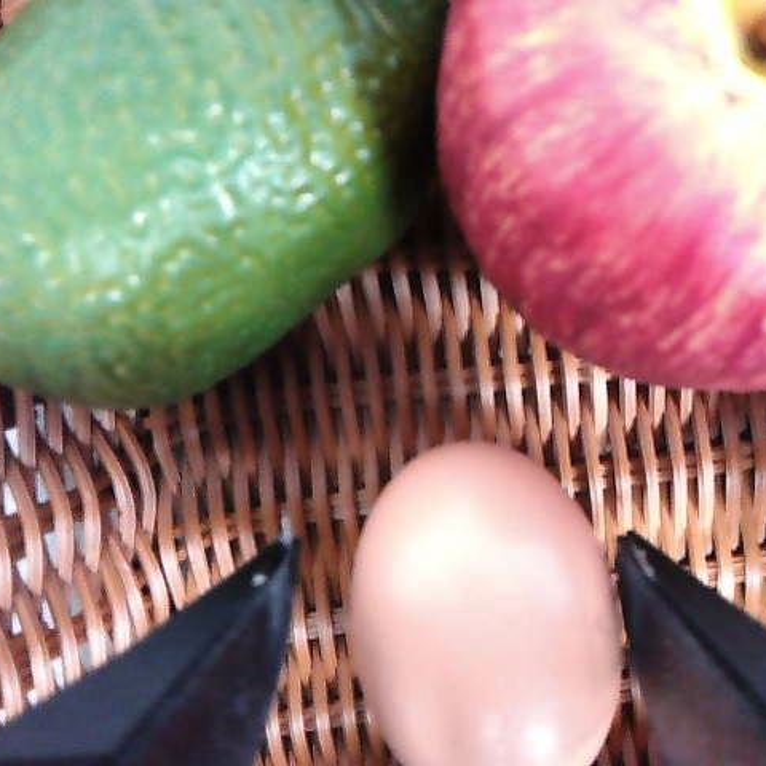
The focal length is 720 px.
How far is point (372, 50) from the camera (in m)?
0.087
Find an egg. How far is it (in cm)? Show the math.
Location: (484, 618)
Edges: (348, 604), (615, 604)
Span in pixels = 615 - 348 = 267 px
True span ≈ 4.2 cm
Distance from the camera = focal length · true span / span in pixels = 720 · 4.2 / 267 = 11.3 cm
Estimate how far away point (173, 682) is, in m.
0.080
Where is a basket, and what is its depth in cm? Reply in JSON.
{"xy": [83, 522], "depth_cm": 13.1}
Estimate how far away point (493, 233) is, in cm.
7.8
